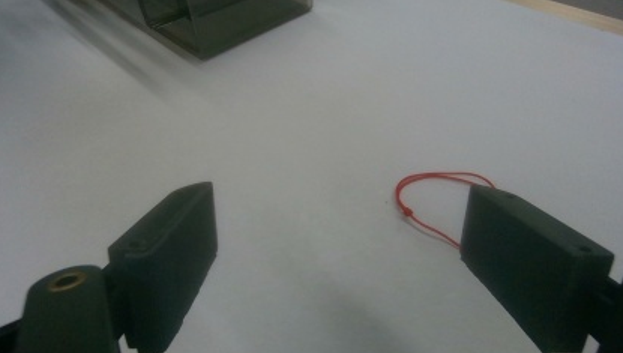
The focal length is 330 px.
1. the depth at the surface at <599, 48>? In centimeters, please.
28.4 centimeters
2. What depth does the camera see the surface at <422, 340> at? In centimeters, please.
13.7 centimeters
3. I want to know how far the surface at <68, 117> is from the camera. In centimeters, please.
22.1 centimeters
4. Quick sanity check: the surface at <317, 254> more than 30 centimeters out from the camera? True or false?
false
